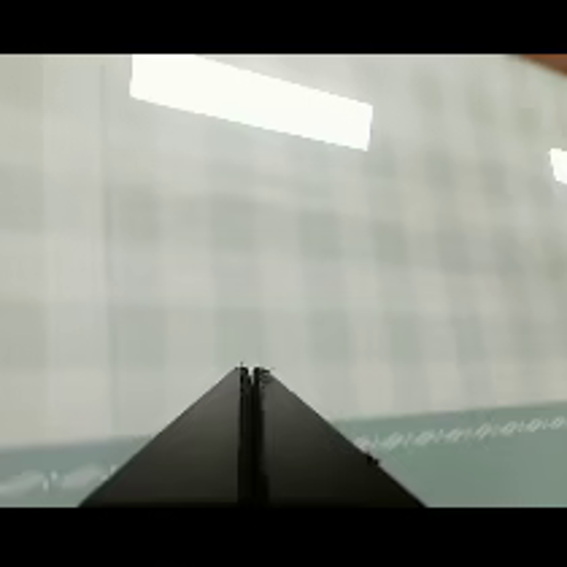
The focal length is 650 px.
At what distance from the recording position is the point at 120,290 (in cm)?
40.3

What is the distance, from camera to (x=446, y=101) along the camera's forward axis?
0.63 meters

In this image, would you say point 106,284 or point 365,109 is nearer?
point 106,284

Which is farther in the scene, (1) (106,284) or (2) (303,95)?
(2) (303,95)

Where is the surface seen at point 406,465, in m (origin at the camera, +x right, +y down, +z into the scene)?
(0.094, 0.140, 0.498)

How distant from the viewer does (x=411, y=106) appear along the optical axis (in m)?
0.60

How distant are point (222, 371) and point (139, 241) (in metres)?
0.10

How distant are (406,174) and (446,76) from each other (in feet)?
0.45

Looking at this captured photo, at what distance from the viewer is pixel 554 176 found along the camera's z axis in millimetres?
710

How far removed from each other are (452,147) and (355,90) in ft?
0.40

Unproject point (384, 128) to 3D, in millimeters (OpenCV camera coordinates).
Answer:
(88, -135, 570)

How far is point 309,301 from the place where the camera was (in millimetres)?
485

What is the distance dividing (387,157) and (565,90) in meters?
0.34

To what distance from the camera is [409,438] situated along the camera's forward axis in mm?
507

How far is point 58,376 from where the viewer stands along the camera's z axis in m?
0.37

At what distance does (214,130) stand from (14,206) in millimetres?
155

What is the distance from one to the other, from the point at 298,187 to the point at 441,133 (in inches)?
7.47

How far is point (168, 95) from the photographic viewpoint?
0.45m

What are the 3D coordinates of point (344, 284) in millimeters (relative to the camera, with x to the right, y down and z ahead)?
(47, 1, 507)

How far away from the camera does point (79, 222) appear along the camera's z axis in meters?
0.40

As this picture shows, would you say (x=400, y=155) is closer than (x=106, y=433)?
No
